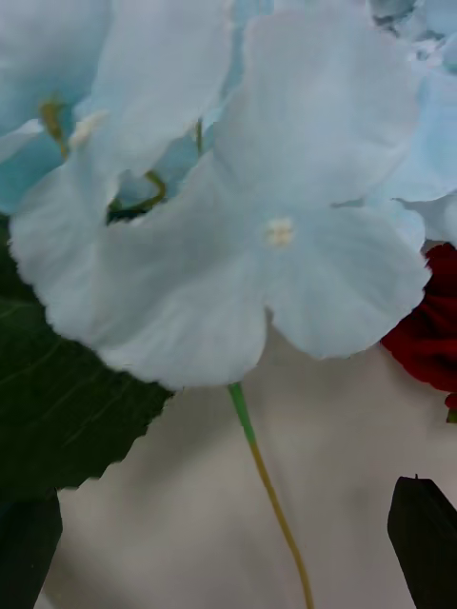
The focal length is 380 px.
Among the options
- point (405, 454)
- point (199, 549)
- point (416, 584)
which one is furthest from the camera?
point (405, 454)

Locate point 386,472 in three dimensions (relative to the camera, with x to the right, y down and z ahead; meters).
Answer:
(0.076, 0.080, 0.176)

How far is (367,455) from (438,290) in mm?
88

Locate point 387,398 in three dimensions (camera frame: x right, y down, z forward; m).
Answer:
(0.078, 0.046, 0.180)

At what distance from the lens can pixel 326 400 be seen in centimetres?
17.5

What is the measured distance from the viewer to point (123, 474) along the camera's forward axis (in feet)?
0.511

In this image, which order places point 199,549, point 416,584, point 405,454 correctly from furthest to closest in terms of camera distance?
point 405,454, point 199,549, point 416,584

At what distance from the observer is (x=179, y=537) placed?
0.514 feet

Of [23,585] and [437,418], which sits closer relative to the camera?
[23,585]

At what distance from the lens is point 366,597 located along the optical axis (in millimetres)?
167

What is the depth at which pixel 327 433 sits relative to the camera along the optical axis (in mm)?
173

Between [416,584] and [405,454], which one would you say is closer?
[416,584]

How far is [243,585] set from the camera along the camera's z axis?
0.520 ft

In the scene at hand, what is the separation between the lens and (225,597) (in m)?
0.156

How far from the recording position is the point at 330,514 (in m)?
0.169

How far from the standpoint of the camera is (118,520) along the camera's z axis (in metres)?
0.153

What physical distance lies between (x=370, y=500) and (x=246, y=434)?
6.8 centimetres

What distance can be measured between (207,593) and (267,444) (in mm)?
65

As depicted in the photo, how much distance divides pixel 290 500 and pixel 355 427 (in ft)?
0.147

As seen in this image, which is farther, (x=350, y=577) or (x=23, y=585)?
(x=350, y=577)

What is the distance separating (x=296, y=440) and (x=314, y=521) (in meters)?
0.037

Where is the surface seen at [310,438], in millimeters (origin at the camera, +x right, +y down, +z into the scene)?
(39, 62, 172)

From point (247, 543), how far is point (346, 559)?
0.047 metres
